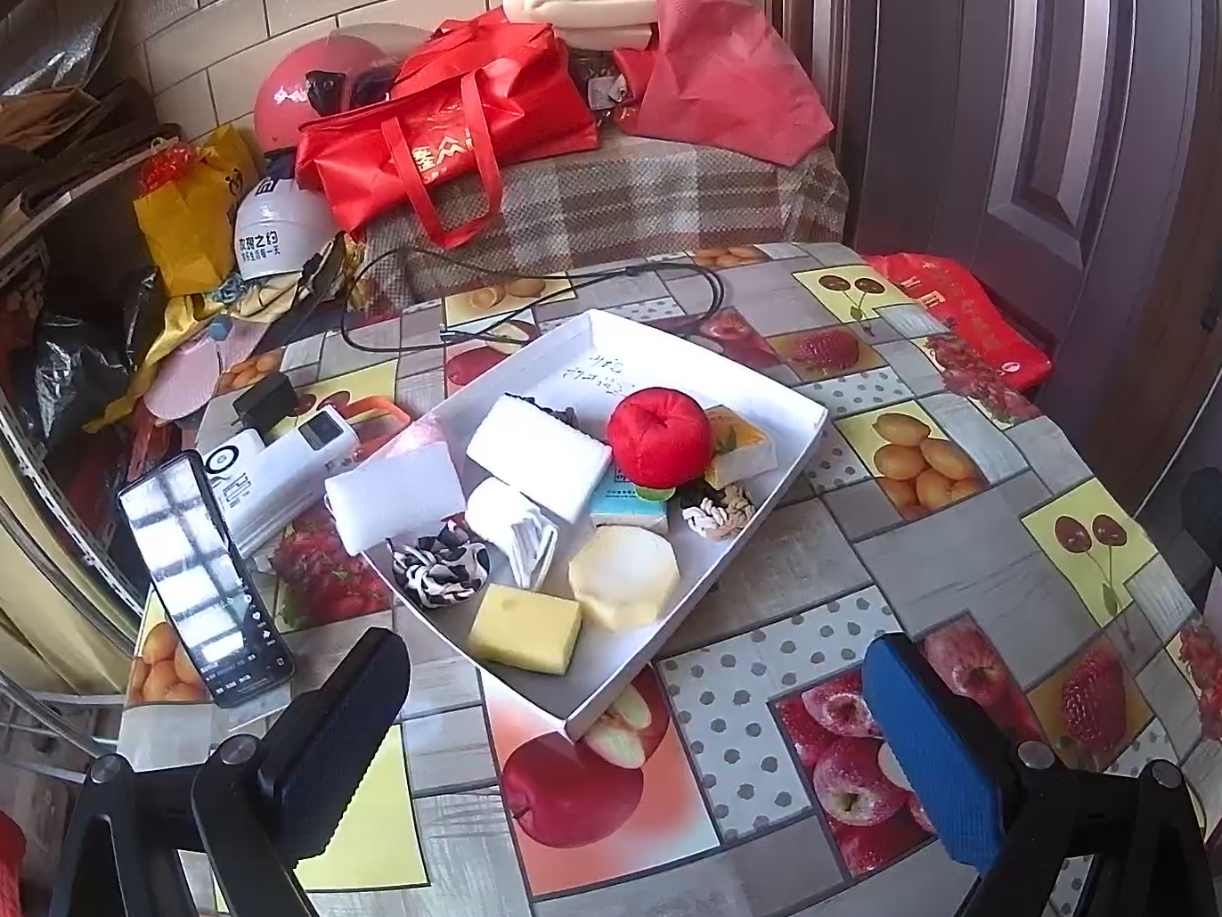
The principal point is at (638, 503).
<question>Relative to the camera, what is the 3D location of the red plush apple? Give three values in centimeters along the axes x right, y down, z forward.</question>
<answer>(1.6, -3.2, 34.1)</answer>
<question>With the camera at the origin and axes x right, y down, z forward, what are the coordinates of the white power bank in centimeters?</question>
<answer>(-29.2, -1.3, 38.8)</answer>
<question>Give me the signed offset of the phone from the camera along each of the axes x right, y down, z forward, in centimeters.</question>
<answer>(-27.4, 5.7, 26.4)</answer>
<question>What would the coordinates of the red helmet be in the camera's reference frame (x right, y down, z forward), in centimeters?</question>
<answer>(-48.0, -57.3, 53.2)</answer>
